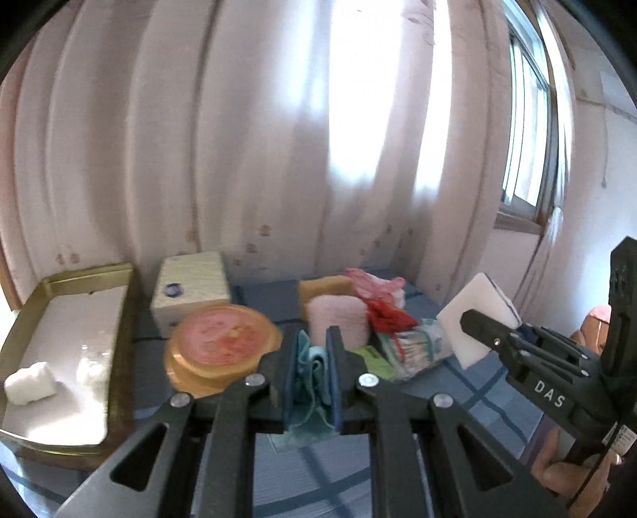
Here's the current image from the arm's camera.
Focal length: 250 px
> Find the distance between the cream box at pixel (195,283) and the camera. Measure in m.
0.266
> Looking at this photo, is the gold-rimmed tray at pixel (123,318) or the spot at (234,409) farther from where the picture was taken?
gold-rimmed tray at pixel (123,318)
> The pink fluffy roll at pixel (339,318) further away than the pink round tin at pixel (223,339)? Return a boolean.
true
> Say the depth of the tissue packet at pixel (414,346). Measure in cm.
23.6
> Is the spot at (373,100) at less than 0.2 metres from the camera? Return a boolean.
false
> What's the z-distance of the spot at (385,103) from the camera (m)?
0.313
